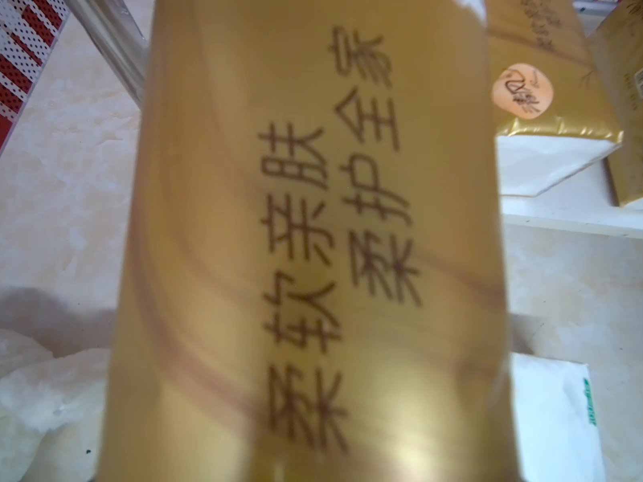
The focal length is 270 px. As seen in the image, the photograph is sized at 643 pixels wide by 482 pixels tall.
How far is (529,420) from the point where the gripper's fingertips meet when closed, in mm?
181

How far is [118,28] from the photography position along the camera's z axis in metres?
0.114

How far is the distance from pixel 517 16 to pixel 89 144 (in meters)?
0.388

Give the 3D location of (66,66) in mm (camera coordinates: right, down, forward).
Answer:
(-308, -196, 304)

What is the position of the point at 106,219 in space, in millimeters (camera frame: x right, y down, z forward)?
(-217, -21, 259)

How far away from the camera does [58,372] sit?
0.164 m

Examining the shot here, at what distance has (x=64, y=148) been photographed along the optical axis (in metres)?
0.276

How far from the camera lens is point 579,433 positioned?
0.624 feet

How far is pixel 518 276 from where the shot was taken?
0.278m

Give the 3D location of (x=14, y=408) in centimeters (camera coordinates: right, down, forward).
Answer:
(-18.6, 9.5, 15.3)

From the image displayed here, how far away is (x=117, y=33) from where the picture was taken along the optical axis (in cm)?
11.5

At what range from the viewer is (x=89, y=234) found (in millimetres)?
254

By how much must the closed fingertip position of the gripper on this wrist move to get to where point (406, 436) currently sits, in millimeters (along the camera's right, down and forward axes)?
(19, -19, -50)

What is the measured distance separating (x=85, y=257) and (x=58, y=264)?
0.081 ft

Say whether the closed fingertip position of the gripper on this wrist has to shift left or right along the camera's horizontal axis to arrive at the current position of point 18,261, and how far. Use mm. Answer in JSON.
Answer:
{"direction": "left", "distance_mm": 285}

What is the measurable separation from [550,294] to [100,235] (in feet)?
1.452

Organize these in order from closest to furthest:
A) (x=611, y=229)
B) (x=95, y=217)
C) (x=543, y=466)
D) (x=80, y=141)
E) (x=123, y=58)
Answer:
(x=123, y=58), (x=543, y=466), (x=611, y=229), (x=95, y=217), (x=80, y=141)

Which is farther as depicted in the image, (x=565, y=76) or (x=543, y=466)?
(x=543, y=466)

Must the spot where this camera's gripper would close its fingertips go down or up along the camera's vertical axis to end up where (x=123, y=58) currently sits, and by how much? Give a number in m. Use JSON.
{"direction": "up", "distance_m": 0.132}

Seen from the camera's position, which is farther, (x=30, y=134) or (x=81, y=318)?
(x=30, y=134)

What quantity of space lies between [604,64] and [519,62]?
16.5 cm

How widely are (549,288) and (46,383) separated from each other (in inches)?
16.11

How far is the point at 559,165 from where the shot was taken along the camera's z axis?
0.180 m

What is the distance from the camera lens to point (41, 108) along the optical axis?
287 mm

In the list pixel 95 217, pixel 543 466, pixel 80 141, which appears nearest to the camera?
pixel 543 466

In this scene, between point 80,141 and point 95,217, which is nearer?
point 95,217
